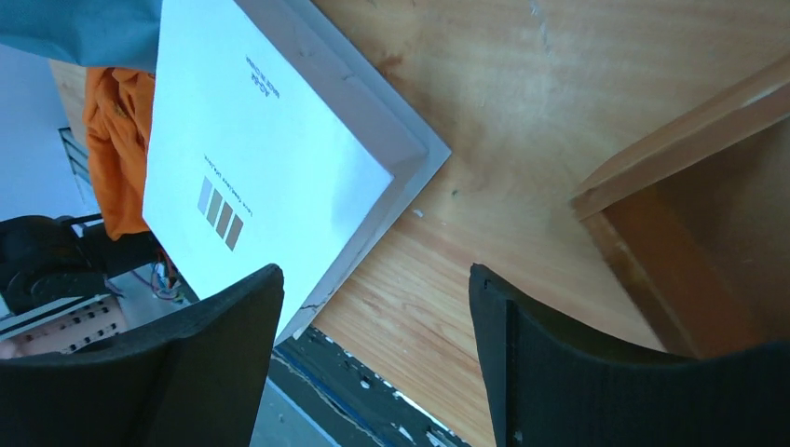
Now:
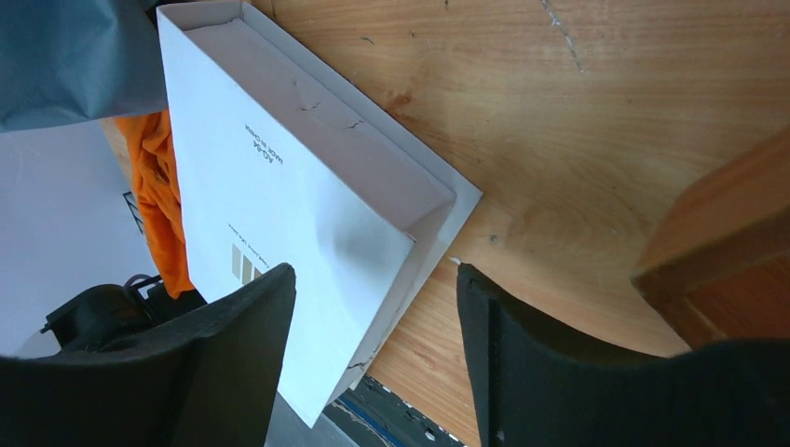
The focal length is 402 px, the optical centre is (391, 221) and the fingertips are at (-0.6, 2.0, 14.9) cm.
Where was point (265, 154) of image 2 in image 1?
[262, 87]
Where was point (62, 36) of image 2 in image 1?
out of view
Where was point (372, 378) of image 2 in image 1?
[316, 329]
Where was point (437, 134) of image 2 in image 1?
[419, 95]
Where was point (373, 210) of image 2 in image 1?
[362, 147]
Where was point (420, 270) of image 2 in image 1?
[386, 216]
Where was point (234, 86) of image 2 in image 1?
[243, 16]
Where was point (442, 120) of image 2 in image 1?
[427, 83]
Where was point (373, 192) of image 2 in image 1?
[363, 132]
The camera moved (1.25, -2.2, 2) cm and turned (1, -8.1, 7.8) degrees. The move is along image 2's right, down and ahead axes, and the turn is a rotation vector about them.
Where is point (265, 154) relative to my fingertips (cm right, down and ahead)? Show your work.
Same point in image 1: (262, 87)
Lens distortion: small
Corrected for the turn = (262, 87) rotated by (-1, 8.1, -7.8) degrees = (307, 114)
Shift in x = 307 - 265 = 42 px
Pixels from centre = 307 - 391 = -84 px
Depth = (focal length · move right - pixels from centre · move ahead) / shift = (402 · 1.25 - (-84) · 2) / 42 = (502.5 - (-168)) / 42 = 670.5 / 42 = 16.0 cm
Right of the camera = (x - centre x) · depth / focal length = (265 - 391) · 16.0 / 402 = -5.0 cm
Down from the camera = (y - centre y) · depth / focal length = (154 - 221) · 16.0 / 402 = -2.7 cm
Offset = (right, down, depth) - fingertips = (-5.0, -2.7, 16.0) - (-0.6, 2.0, 14.9) = (-4.4, -4.7, 1.1) cm
Would closing now pinch that exact spot? no
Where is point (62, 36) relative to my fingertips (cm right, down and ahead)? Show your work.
Same point in image 1: out of view, so can't triangulate
Depth by eye ≈ 20.9 cm
Right of the camera ≈ -17.3 cm
Down from the camera ≈ -9.7 cm
Offset = (right, down, depth) - fingertips = (-17.3, -9.7, 20.9) - (-0.6, 2.0, 14.9) = (-16.7, -11.7, 6.0) cm
Would closing now pinch that exact spot? no
